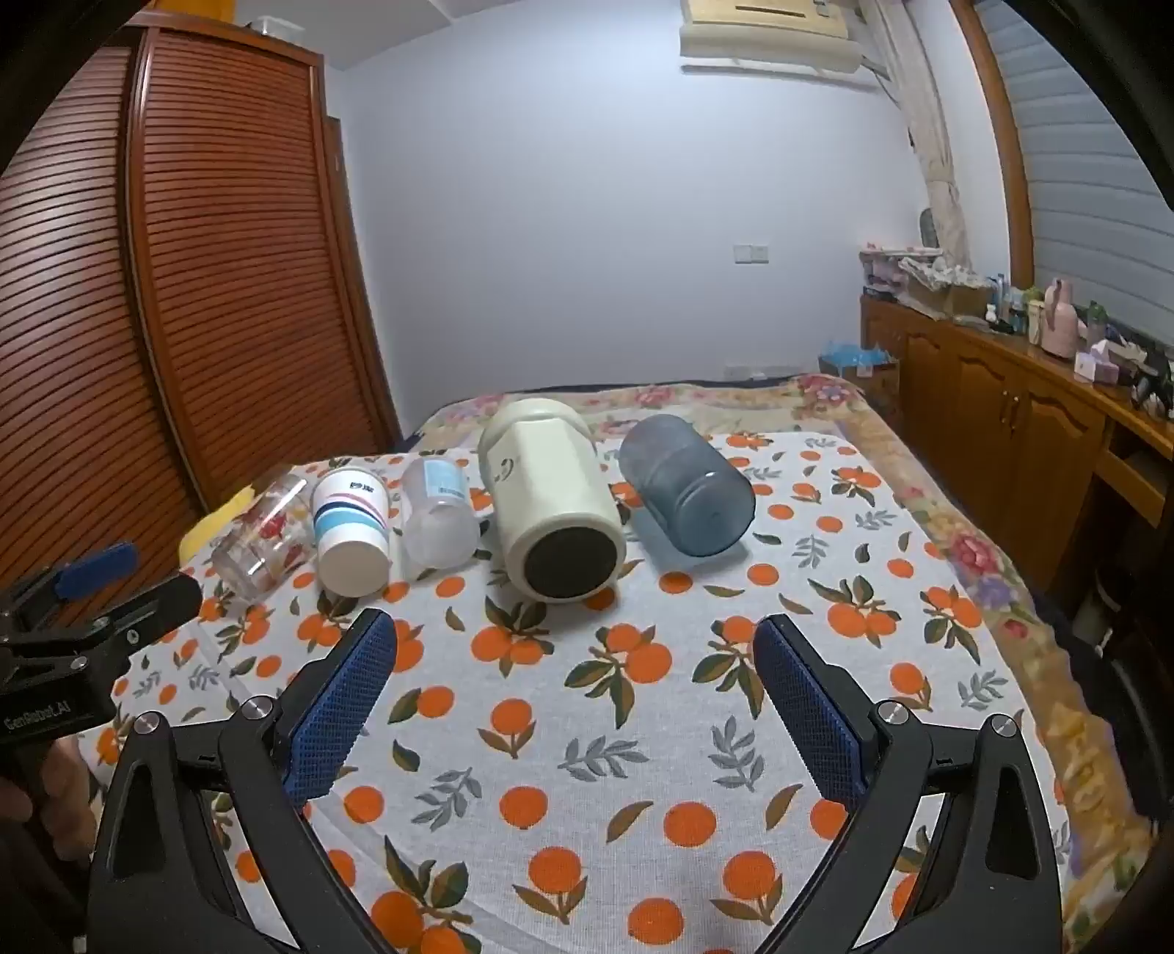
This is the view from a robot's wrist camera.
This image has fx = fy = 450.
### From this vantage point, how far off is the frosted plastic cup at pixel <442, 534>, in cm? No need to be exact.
Close to 30 cm.

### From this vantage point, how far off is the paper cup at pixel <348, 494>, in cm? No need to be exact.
Close to 30 cm.

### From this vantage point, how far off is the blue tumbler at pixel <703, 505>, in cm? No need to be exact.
Close to 26 cm.

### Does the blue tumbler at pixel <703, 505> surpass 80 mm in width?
No.

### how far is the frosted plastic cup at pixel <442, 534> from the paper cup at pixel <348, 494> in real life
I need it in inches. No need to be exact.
Somewhere around 3 in.

